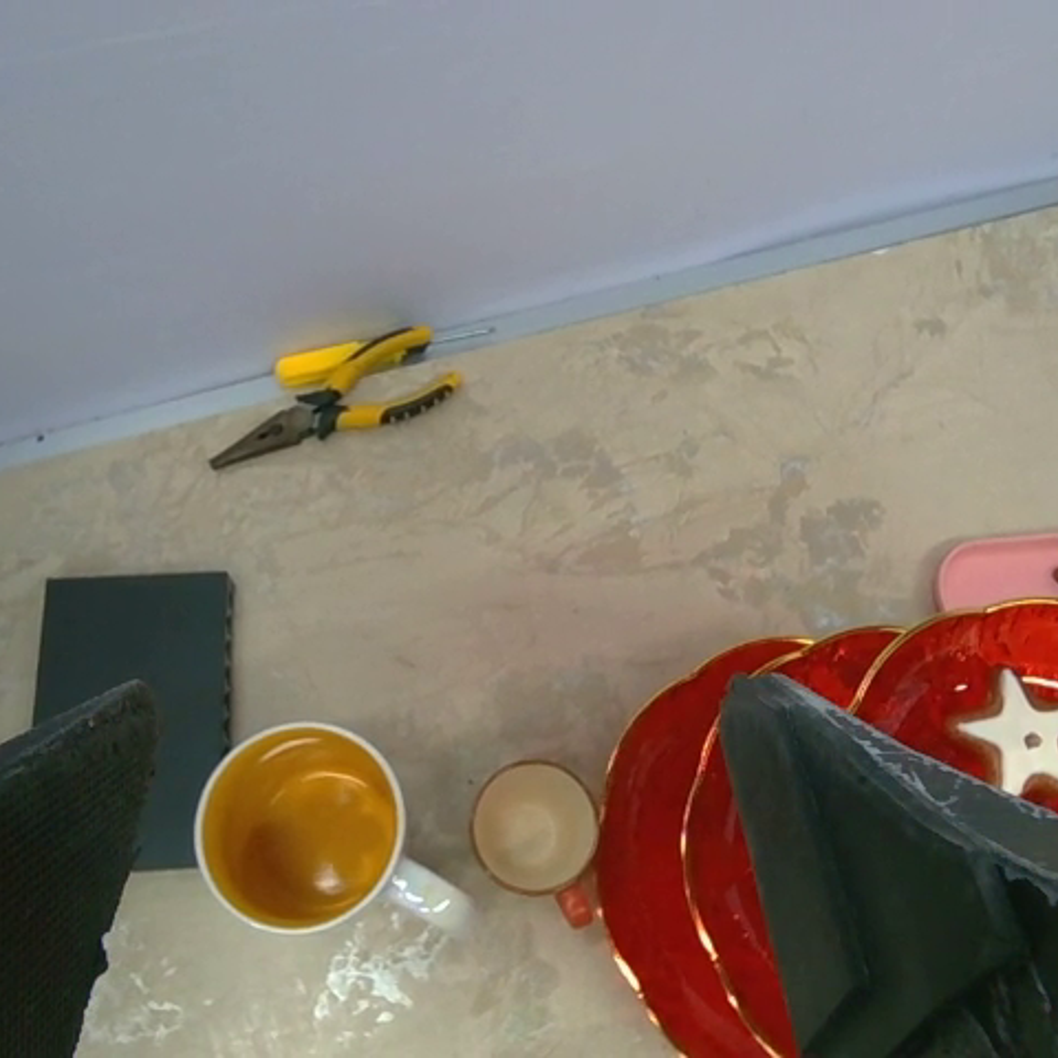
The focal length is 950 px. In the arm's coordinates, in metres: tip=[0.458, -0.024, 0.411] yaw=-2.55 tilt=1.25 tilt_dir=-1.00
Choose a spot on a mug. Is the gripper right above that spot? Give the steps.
Mug: at (534, 810)
Spot straight below the gripper: (439, 884)
Gap right in the image ≈ 0.051 m
Gap up in the image ≈ 0.038 m
Image right, in the arm's axes = (cos(yaw), sin(yaw)) = (cos(-2.55), sin(-2.55)) = (-0.830, -0.558)
Image up, in the arm's axes = (-sin(yaw), cos(yaw)) = (0.558, -0.830)
Move = gap right · image right + gap up · image up = 0.051 · (-0.830, -0.558) + 0.038 · (0.558, -0.830) = (-0.021, -0.060) m
New position = tip + move = (0.458, -0.024) + (-0.021, -0.060) = (0.437, -0.084) m
Length of the move = √((-0.021)² + (-0.060)²) = 0.064 m
Lined up (within 0.02 m)? 0.064 ≥ 0.02, so no
